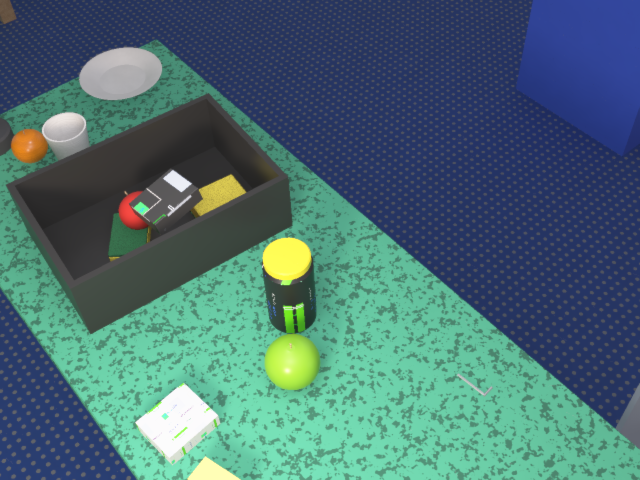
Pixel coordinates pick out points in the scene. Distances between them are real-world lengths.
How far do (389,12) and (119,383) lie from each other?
223.5cm

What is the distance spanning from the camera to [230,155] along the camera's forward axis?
4.848ft

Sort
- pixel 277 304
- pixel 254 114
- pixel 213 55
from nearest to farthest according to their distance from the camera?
pixel 277 304, pixel 254 114, pixel 213 55

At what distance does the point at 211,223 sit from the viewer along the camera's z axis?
4.179 feet

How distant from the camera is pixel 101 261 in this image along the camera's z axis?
4.472 ft

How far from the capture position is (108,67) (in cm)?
169.2

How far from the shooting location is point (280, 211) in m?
1.358

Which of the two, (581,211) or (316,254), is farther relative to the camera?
(581,211)

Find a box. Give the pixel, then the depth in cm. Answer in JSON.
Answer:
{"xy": [166, 201], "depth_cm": 128.4}

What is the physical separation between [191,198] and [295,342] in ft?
0.981

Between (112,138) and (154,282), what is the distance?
27.6 centimetres

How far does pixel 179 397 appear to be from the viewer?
45.93 inches

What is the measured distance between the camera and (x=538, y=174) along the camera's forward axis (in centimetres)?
252.1

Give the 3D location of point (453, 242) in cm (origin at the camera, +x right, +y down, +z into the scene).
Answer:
(38.7, 0.7, 235.8)

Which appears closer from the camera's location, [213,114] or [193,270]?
[193,270]

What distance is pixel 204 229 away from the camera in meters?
1.273

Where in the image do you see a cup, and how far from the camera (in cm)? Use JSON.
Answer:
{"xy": [65, 131], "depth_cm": 149.5}

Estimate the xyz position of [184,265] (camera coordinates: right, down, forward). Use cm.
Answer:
(-21.7, 4.1, 130.1)

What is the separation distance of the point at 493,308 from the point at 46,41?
1947mm
